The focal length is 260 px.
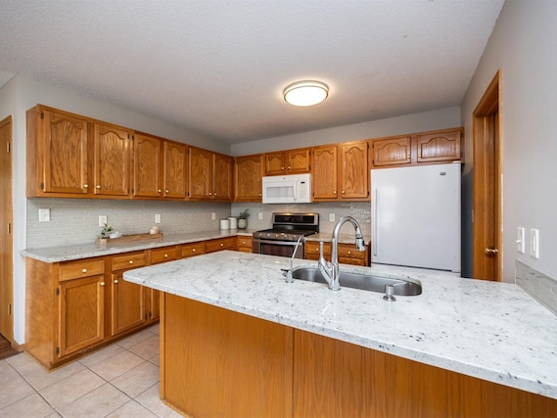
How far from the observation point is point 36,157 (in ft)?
6.88

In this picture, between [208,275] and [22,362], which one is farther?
[22,362]

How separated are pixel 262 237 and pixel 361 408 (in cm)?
258

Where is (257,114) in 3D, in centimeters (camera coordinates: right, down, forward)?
(-26, -118, 319)

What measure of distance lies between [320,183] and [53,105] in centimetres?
303

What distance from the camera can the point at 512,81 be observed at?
1.40 m

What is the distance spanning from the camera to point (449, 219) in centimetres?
248

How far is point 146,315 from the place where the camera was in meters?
2.67

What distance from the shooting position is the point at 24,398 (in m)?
1.69

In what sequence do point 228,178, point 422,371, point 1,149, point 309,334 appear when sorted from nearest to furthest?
point 422,371 → point 309,334 → point 1,149 → point 228,178

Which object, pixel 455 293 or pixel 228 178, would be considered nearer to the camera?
pixel 455 293

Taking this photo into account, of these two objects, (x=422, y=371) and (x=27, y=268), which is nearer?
(x=422, y=371)

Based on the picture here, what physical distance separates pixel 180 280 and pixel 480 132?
251cm

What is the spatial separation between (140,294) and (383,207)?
106 inches

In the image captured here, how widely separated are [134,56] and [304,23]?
132cm

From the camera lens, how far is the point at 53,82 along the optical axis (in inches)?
92.1

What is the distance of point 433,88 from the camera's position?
257 cm

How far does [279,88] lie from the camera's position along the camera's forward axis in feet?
8.26

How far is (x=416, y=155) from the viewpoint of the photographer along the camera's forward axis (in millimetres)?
2962

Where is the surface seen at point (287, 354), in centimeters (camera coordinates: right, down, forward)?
(4, 69, 121)

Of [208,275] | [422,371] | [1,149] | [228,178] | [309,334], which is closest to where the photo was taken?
[422,371]

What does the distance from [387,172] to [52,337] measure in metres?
3.35

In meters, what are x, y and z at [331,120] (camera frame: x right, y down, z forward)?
(0.70, -1.19, 3.48)
